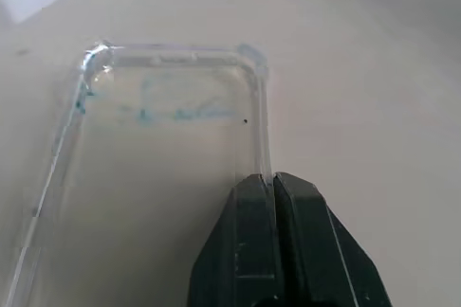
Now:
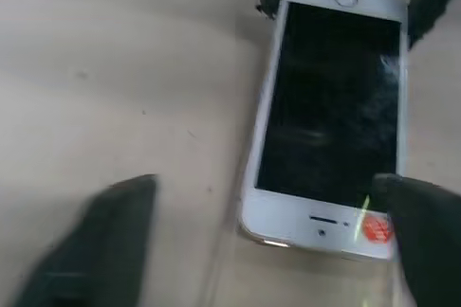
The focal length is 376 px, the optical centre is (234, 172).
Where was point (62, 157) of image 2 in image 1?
[327, 48]
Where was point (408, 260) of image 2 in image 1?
on the gripper
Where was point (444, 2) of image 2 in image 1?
out of view
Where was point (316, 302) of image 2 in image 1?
out of view
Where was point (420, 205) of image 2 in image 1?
on the gripper
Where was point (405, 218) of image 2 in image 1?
on the gripper
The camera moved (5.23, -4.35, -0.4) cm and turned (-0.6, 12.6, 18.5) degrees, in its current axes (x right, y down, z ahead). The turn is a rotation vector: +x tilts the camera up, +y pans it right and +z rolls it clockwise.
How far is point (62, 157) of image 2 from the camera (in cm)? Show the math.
In image 1: (327, 48)
Lens distortion: small
Corrected for the turn = (327, 48) rotated by (0.6, -12.6, -18.5) degrees = (200, 36)
Parallax in x = 200 − 62 = 138 px
Pixels from centre = 200 − 234 = -34 px
Depth = (focal length × move right − pixels from centre × move ahead) / parallax = (376 × 5.23 − (-34) × (-0.4)) / 138 = (1966.48 − 13.6) / 138 = 1952.88 / 138 = 14.2 cm
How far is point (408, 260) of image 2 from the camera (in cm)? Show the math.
In image 1: it moves with the camera, so can't triangulate
Depth by eye ≈ 8.5 cm
